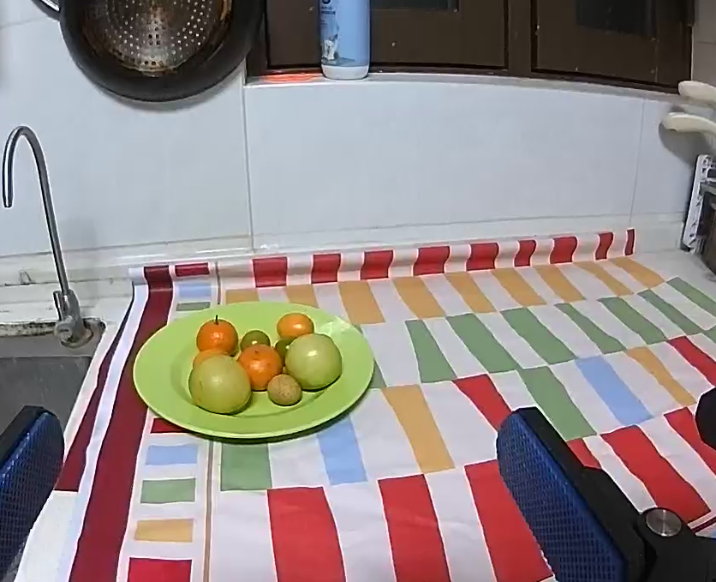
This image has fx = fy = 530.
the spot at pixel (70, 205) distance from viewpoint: 57.5 cm.
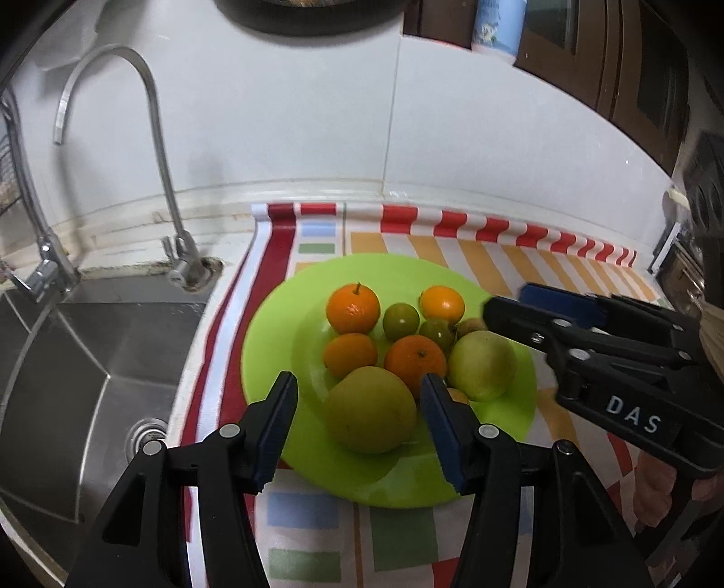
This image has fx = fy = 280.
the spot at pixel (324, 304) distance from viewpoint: 22.9 cm.
